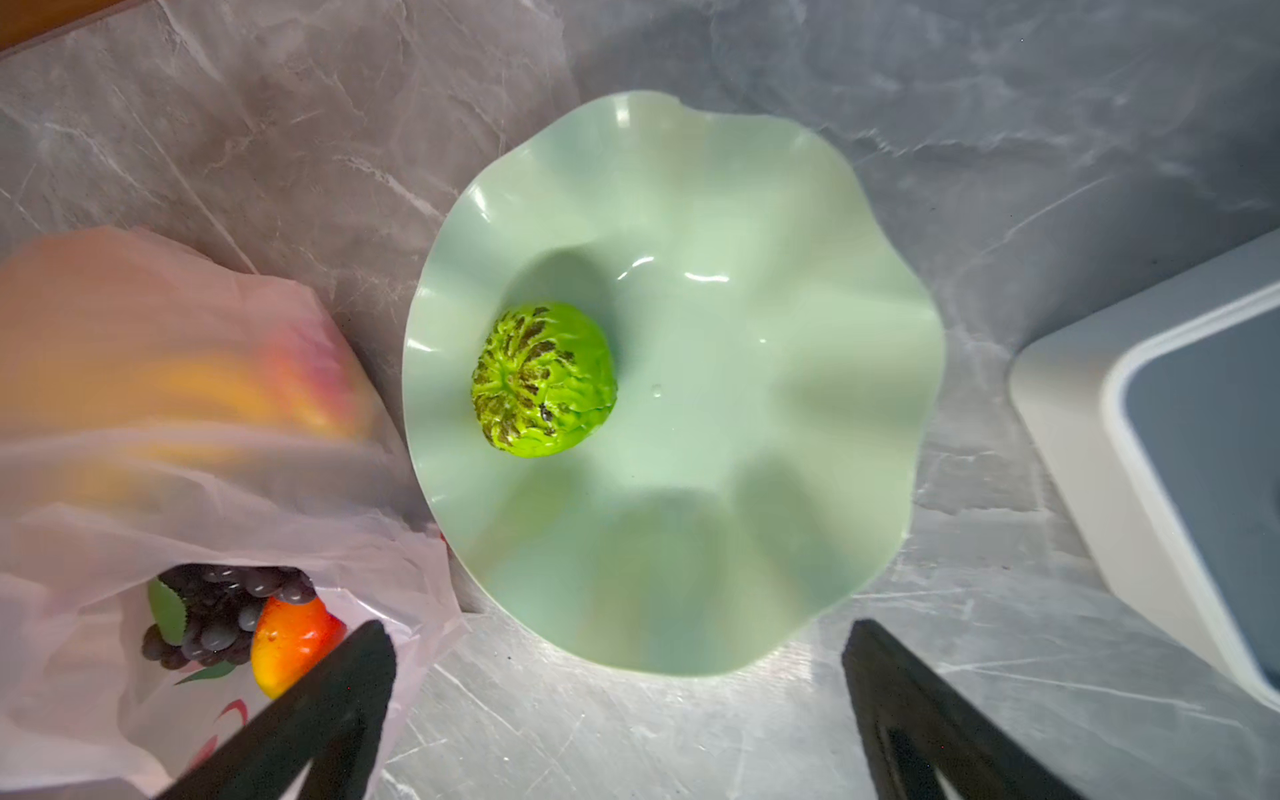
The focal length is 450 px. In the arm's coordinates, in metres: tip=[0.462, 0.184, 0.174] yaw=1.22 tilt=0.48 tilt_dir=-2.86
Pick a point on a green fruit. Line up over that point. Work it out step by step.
Green fruit: at (544, 387)
Spot straight below the gripper: (703, 463)
Gap right in the picture ~ -0.059 m
Gap up in the picture ~ 0.043 m
Picture right, in the arm's axes = (cos(yaw), sin(yaw)) = (cos(1.22), sin(1.22)) = (0.344, 0.939)
Picture up, in the arm's axes = (-sin(yaw), cos(yaw)) = (-0.939, 0.344)
Move = gap right * picture right + gap up * picture up = -0.059 * (0.344, 0.939) + 0.043 * (-0.939, 0.344) = (-0.061, -0.041) m
New position = tip + move = (0.462, 0.184) + (-0.061, -0.041) = (0.401, 0.143) m
Length of the move = sqrt((-0.061)**2 + (-0.041)**2) = 0.073 m
Lined up already (within 0.02 m)? 0.073 >= 0.02, so no
